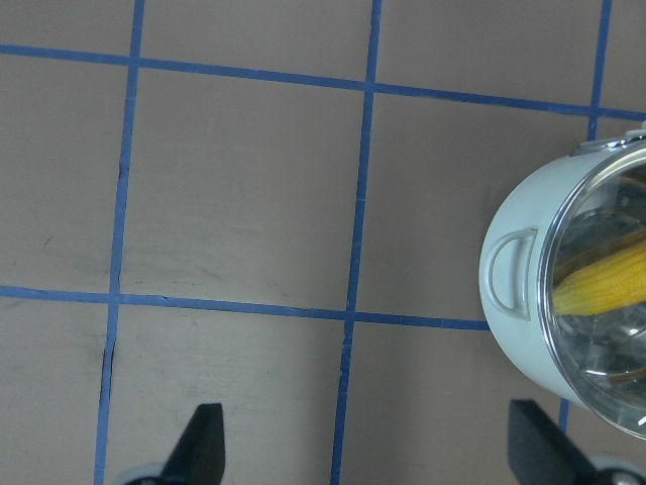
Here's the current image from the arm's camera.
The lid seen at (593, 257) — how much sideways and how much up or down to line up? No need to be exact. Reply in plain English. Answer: The end effector points straight at the lid seen at (593, 257) after shifting 24 centimeters right and 1 centimeter up.
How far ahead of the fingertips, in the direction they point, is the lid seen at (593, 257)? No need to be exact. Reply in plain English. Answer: The axial distance from the jaws to the lid seen at (593, 257) is 29 centimeters.
